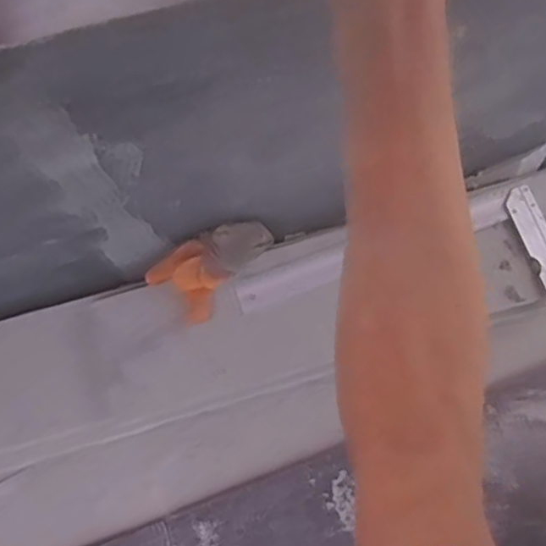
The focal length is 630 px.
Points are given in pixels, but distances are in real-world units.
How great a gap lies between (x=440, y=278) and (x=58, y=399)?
1.741 ft

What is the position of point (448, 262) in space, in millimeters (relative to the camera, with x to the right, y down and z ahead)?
(93, -5, 322)

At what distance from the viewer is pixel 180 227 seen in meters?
0.74

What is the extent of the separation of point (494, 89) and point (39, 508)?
661 millimetres

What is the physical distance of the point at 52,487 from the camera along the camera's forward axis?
70.9cm

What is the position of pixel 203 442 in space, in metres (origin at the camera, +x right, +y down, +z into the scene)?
(-0.076, 0.197, 0.728)

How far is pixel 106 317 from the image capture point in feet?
2.32

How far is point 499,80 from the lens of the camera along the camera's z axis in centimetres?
62.6

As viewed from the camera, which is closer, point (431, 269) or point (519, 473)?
point (431, 269)

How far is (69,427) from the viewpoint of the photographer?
0.71 m

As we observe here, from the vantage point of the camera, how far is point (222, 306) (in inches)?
27.87

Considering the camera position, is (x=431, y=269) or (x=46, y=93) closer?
(x=431, y=269)

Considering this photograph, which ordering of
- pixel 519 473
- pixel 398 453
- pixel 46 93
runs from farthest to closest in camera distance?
pixel 519 473
pixel 46 93
pixel 398 453

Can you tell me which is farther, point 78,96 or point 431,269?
point 78,96

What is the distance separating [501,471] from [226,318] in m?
0.35

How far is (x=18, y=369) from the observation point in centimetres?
74.3

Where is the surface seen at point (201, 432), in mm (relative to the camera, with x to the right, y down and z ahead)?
(-79, 184, 723)

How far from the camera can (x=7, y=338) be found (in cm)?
75.0

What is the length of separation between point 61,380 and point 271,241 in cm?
27.9

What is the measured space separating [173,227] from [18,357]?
0.23 meters

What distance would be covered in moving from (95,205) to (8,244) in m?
0.10

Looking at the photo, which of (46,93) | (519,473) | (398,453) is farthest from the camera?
(519,473)

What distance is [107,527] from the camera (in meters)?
0.69
